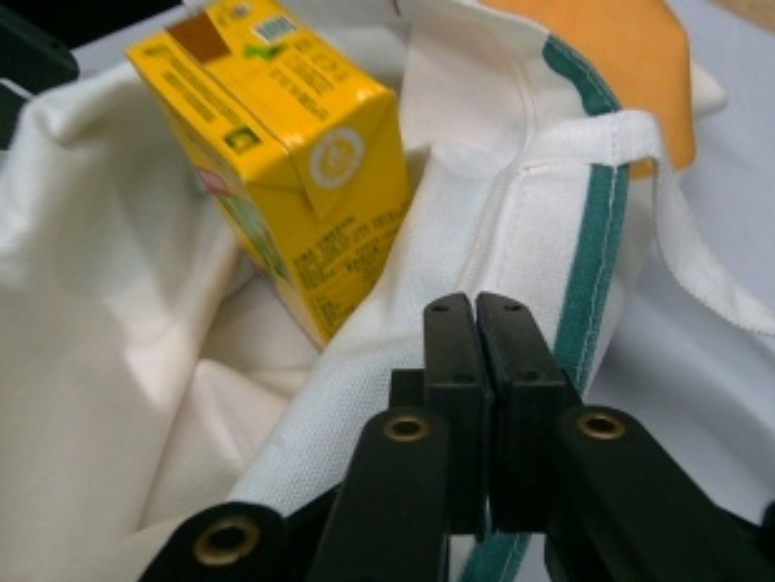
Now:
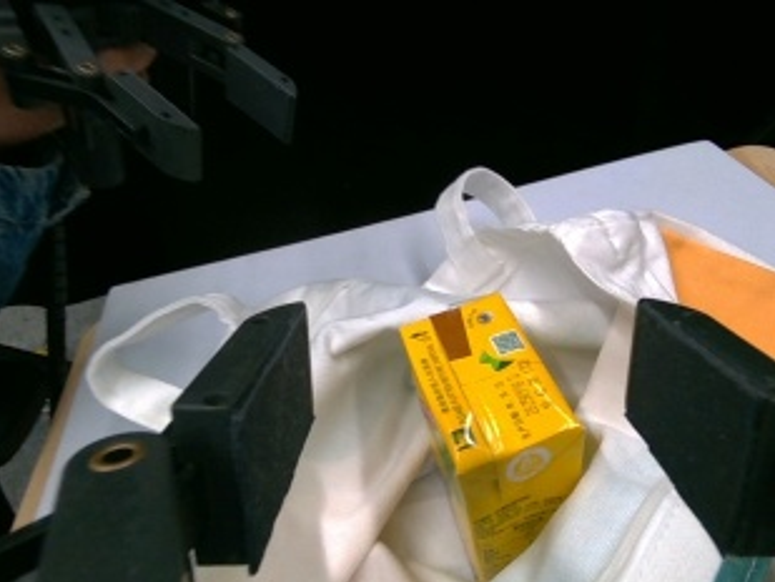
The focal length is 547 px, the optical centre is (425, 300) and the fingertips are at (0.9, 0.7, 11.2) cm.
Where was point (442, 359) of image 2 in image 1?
[193, 68]
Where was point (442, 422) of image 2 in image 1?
[208, 131]
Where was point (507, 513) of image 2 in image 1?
[333, 245]
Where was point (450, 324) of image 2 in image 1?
[194, 30]
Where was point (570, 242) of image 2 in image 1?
out of view
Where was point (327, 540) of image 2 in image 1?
[137, 373]
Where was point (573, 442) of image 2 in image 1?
[385, 118]
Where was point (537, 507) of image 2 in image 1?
[368, 234]
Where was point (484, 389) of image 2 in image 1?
[257, 82]
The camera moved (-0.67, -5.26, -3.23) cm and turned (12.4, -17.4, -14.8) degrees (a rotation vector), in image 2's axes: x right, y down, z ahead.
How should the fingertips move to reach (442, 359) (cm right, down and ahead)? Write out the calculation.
In image 1: (193, 68)
Lens distortion: small
Without the rotation = (193, 68) rotated by (-12.4, 17.4, 14.8) degrees = (422, 182)
Disparity in y = 182 - 359 = -177 px
Pixels from centre = 182 - 300 = -118 px
Depth = (focal length * move down - pixels from centre * move ahead) / disparity = (547 * (-5.26) - (-118) * (-3.23)) / (-177) = (-2877.22 - 381.14) / (-177) = -3258.36 / (-177) = 18.4 cm
Right of the camera = (x - centre x) * depth / focal length = (442 - 425) * 18.4 / 547 = 0.6 cm
Down from the camera = (y - centre y) * depth / focal length = (359 - 300) * 18.4 / 547 = 2.0 cm
From the fingertips = (right, down, depth) - fingertips = (0.6, 2.0, 18.4) - (0.9, 0.7, 11.2) = (-0.3, 1.3, 7.2) cm
Between the fingers? no
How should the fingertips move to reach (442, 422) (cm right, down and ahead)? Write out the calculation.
In image 1: (208, 131)
Lens distortion: small
Without the rotation = (208, 131) rotated by (-12.4, 17.4, 14.8) degrees = (419, 236)
Disparity in y = 236 - 422 = -186 px
Pixels from centre = 236 - 300 = -64 px
Depth = (focal length * move down - pixels from centre * move ahead) / disparity = (547 * (-5.26) - (-64) * (-3.23)) / (-186) = (-2877.22 - 206.72) / (-186) = -3083.94 / (-186) = 16.6 cm
Right of the camera = (x - centre x) * depth / focal length = (442 - 425) * 16.6 / 547 = 0.5 cm
Down from the camera = (y - centre y) * depth / focal length = (422 - 300) * 16.6 / 547 = 3.7 cm
From the fingertips = (right, down, depth) - fingertips = (0.5, 3.7, 16.6) - (0.9, 0.7, 11.2) = (-0.4, 3.0, 5.4) cm
Between the fingers? no
